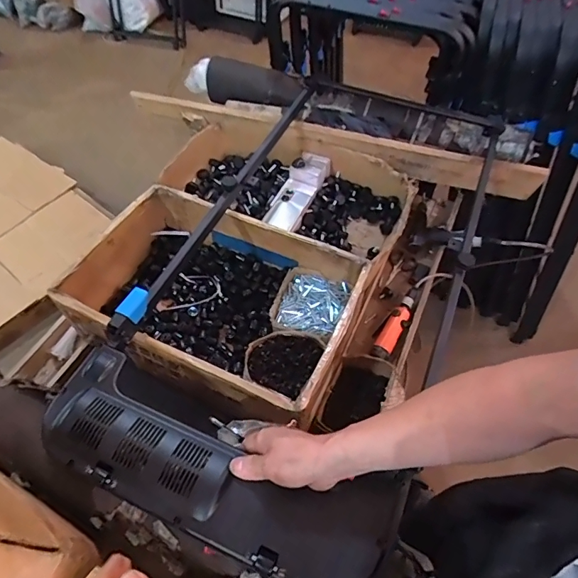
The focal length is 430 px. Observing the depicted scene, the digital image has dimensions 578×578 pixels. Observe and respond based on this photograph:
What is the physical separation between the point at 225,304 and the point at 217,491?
1.533 feet

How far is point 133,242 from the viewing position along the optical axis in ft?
3.12

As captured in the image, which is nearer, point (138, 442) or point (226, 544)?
point (226, 544)

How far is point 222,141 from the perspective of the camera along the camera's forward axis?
120.1 cm

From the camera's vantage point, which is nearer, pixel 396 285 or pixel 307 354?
pixel 307 354

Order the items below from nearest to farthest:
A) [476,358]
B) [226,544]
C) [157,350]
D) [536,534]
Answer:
[536,534] < [226,544] < [157,350] < [476,358]

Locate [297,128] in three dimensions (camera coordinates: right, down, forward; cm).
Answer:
(2.1, -42.2, 112.1)

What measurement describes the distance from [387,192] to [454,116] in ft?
0.78

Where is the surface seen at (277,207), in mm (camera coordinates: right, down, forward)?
(-29, -205, 1076)

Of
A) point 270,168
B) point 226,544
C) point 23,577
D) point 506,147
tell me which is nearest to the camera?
point 23,577

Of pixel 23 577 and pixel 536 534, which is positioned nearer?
pixel 536 534

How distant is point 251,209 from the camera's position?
1.14 metres

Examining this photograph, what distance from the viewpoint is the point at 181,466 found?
21.83 inches

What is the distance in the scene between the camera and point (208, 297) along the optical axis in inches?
37.87

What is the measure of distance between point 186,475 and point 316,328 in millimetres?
395

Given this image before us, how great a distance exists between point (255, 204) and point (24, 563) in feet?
2.94

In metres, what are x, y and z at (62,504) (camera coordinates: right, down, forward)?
(-0.316, 0.302, 0.598)

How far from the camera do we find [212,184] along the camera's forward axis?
1153 mm

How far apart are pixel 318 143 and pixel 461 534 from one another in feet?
3.01

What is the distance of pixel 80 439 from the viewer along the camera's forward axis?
568 millimetres

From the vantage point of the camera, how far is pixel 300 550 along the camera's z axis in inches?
19.81

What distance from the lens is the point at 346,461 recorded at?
0.49 meters

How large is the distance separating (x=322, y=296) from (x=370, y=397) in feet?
0.75
